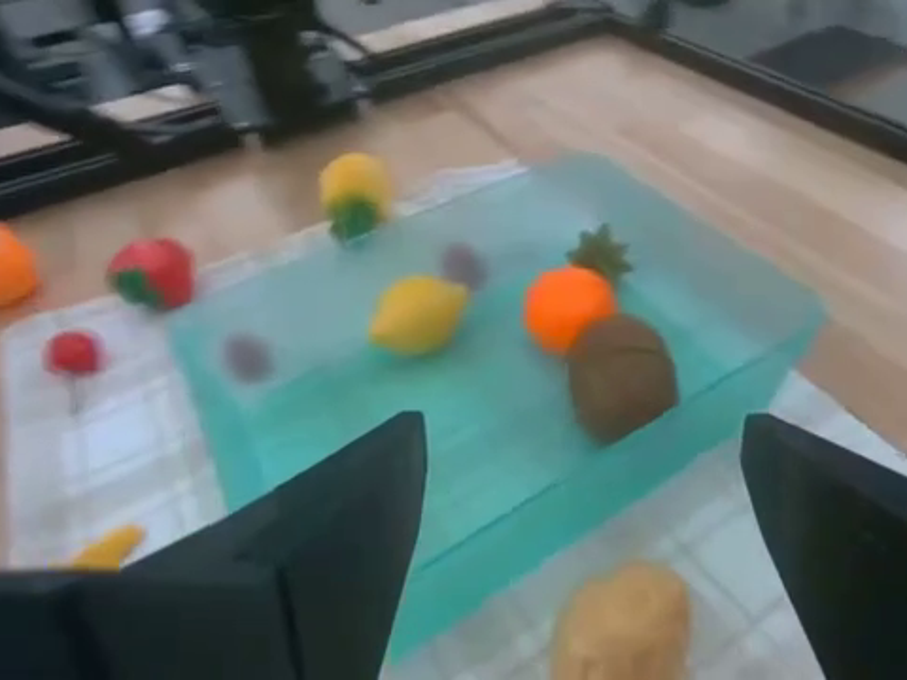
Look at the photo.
With a gradient filter shading the lower part of the frame, which of the orange seen at (569, 295) or the tan potato seen at (624, 620) receives heavier shading? -> the tan potato
If this picture were projected onto a translucent screen, which side would the tan potato seen at (624, 620) be on for someone watching from behind it: left or right? -> left
Panning which way, right or left, would be a mistake if you want the tan potato seen at (624, 620) centred in the shot? -> left
